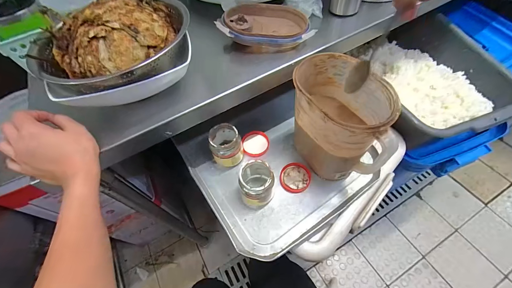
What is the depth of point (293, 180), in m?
0.483
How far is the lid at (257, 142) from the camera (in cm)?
54.2
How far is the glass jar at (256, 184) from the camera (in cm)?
45.2
